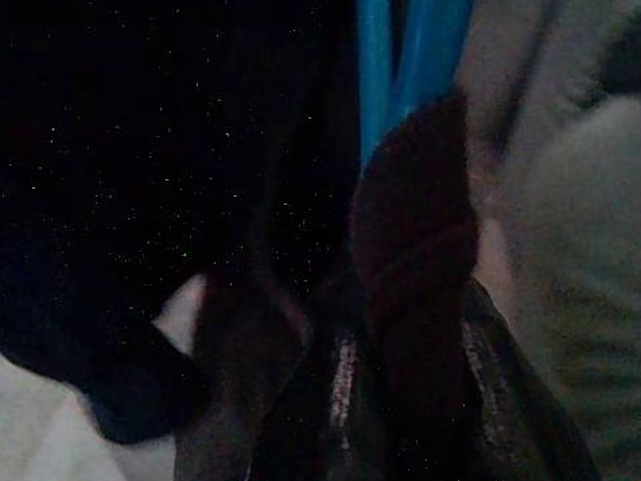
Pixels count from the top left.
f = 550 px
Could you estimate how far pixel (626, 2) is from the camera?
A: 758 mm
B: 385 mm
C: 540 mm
B

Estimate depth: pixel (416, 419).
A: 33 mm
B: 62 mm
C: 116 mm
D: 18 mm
B

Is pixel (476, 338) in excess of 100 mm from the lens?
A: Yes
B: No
B

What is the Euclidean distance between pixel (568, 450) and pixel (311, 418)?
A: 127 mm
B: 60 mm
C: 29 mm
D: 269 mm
C

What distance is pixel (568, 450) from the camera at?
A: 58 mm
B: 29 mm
A

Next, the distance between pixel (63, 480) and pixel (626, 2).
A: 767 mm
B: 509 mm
A

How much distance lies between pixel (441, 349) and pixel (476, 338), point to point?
6 mm

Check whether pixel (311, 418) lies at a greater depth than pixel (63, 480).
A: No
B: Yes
A

